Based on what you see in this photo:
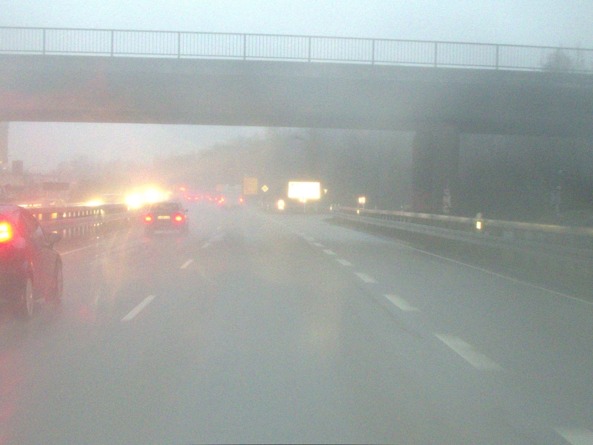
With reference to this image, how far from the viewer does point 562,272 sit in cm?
2689

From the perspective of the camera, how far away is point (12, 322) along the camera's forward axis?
13668 millimetres

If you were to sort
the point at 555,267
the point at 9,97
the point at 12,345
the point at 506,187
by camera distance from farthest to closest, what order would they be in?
the point at 9,97, the point at 506,187, the point at 555,267, the point at 12,345

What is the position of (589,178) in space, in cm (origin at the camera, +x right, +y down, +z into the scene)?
(1707, -252, 7410)

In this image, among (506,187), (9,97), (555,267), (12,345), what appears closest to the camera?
(12,345)

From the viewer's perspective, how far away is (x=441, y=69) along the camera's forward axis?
48.2 m

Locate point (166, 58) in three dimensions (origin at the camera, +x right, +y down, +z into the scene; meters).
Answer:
(-4.78, -5.96, 46.58)

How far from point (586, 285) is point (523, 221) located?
1121 centimetres

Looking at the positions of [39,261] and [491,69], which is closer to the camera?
[39,261]

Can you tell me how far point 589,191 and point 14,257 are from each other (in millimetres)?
63468

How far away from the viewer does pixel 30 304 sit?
1399 cm

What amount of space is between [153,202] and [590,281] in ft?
93.2

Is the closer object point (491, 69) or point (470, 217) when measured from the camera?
point (470, 217)

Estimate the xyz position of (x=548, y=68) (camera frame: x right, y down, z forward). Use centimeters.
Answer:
(973, -590, 4906)

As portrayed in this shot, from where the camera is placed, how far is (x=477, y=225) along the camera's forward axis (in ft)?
115

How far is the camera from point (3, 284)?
13.7 metres

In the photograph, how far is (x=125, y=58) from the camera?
46237mm

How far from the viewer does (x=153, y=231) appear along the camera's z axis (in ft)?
166

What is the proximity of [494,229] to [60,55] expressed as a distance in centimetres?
1872

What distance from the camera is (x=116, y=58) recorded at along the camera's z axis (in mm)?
46387

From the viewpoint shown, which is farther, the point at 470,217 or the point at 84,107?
the point at 84,107

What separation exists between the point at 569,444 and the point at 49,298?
7.55 m

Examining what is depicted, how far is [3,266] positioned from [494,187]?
2332 centimetres
